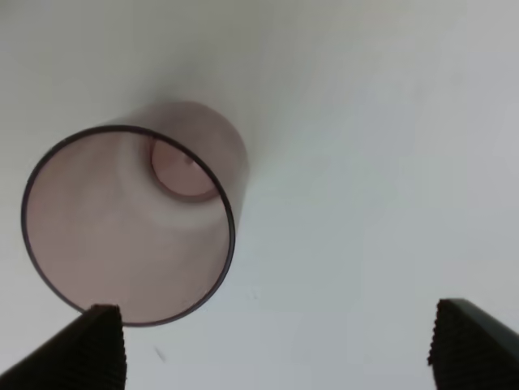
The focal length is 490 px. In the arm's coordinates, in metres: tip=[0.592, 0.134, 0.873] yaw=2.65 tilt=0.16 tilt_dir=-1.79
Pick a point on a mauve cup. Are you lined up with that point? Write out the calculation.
Mauve cup: at (139, 172)
Where the gripper would land: (280, 186)
Gap right in the image ≈ -0.077 m
Gap up in the image ≈ 0.008 m
Image right, in the arm's axes = (cos(yaw), sin(yaw)) = (cos(2.65), sin(2.65)) = (-0.882, 0.472)
Image up, in the arm's axes = (-sin(yaw), cos(yaw)) = (-0.472, -0.882)
Move = gap right · image right + gap up · image up = -0.077 · (-0.882, 0.472) + 0.008 · (-0.472, -0.882) = (0.064, -0.043) m
Target = tip + move = (0.592, 0.134) + (0.064, -0.043) = (0.656, 0.091) m
Length of the move = √(0.064² + (-0.043)²) = 0.077 m
Lined up (within 0.02 m)? 0.077 ≥ 0.02, so no
